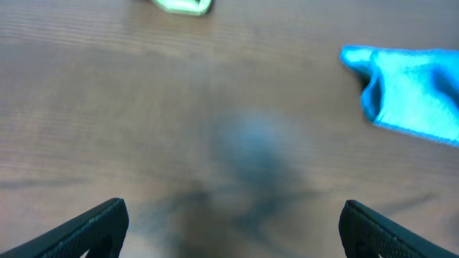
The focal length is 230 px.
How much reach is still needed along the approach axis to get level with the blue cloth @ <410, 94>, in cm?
About 20 cm along the axis.
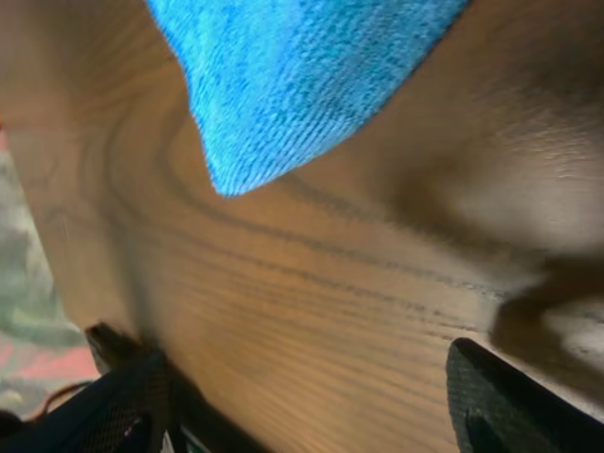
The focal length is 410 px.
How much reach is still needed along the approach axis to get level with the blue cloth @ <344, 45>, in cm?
About 3 cm along the axis.
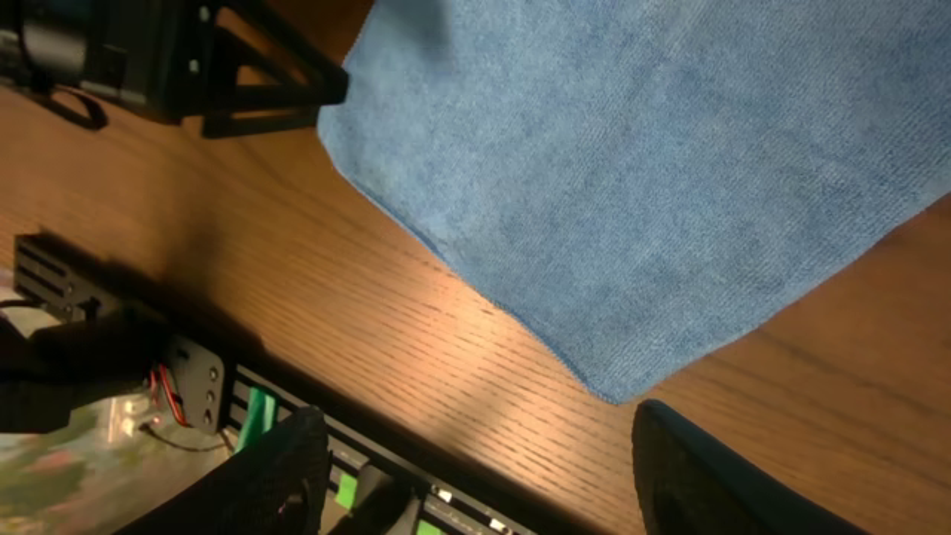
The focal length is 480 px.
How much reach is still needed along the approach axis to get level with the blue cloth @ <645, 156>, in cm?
About 17 cm along the axis.
